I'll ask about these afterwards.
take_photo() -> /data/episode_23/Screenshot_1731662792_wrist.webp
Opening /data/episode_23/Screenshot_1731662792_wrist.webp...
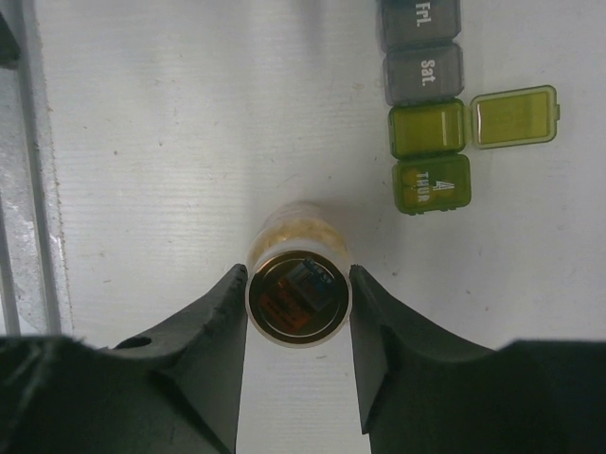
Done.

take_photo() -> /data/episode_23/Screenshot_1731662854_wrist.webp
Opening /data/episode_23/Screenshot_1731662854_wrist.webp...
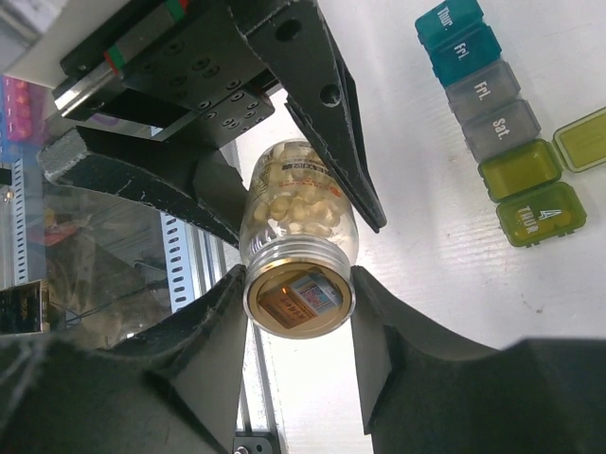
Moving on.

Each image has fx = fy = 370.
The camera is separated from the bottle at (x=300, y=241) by 12.6 centimeters.
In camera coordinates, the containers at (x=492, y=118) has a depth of 23.0 centimeters.
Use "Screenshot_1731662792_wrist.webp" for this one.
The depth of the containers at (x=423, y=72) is 18.9 centimeters.
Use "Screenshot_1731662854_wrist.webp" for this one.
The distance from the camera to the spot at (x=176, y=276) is 40.6 centimeters.
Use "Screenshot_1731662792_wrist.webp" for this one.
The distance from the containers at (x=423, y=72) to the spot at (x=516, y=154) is 7.8 centimeters.
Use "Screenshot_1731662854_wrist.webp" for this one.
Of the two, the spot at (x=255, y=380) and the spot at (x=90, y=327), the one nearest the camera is the spot at (x=255, y=380).
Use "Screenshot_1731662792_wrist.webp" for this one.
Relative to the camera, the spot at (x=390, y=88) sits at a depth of 19.4 centimeters.
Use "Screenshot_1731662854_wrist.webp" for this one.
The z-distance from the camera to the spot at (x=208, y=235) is 38.6 centimeters.
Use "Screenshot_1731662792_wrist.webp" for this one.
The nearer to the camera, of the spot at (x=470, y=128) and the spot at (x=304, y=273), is the spot at (x=304, y=273).
